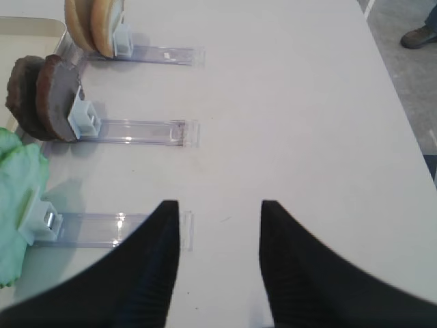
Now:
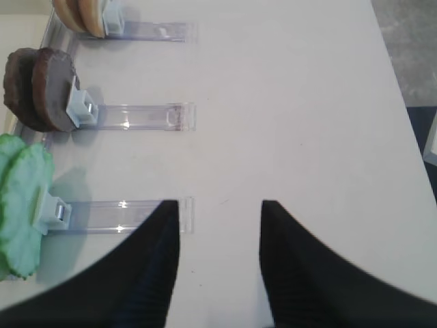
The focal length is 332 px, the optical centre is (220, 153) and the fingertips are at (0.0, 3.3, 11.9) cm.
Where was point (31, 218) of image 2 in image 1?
[18, 221]
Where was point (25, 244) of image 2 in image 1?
[7, 249]
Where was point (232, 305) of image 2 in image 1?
out of view
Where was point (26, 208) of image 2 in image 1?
[13, 208]
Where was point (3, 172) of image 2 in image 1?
out of view
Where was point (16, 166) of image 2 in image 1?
[9, 158]
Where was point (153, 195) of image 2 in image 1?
[150, 208]
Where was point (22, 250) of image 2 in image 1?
[3, 254]
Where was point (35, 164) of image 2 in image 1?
[30, 164]
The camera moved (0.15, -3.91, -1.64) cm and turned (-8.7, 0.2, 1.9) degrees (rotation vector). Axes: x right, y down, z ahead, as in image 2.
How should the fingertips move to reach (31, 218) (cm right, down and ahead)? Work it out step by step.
Match in image 1: (18, 221)
Lens distortion: small
With the camera's turn undone = (18, 221) rotated by (8.7, -0.2, -1.9) degrees = (22, 176)
Parallax in y = 176 - 218 = -42 px
Pixels from centre = 176 - 153 = 23 px
Depth = (focal length * move down - pixels from centre * move ahead) / parallax = (332 * (-3.91) - 23 * (-1.64)) / (-42) = (-1298.12 - (-37.72)) / (-42) = -1260.4 / (-42) = 30.0 cm
Right of the camera ~ -16.8 cm
Down from the camera ~ 5.8 cm
From the fingertips = (right, down, depth) - fingertips = (-16.8, 5.8, 30.0) - (0.0, 3.3, 11.9) = (-16.8, 2.5, 18.1) cm
Would closing now pinch that exact spot? no
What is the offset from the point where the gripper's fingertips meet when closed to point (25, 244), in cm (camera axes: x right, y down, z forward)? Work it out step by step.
Match in image 1: (7, 249)
Lens distortion: small
With the camera's turn undone = (7, 249) rotated by (8.7, -0.2, -1.9) degrees = (15, 203)
Parallax in y = 203 - 244 = -41 px
Pixels from centre = 203 - 153 = 50 px
Depth = (focal length * move down - pixels from centre * move ahead) / parallax = (332 * (-3.91) - 50 * (-1.64)) / (-41) = (-1298.12 - (-82)) / (-41) = -1216.12 / (-41) = 29.7 cm
Right of the camera ~ -17.2 cm
Down from the camera ~ 8.1 cm
From the fingertips = (right, down, depth) - fingertips = (-17.2, 8.1, 29.7) - (0.0, 3.3, 11.9) = (-17.2, 4.8, 17.8) cm
Would closing now pinch that exact spot? no
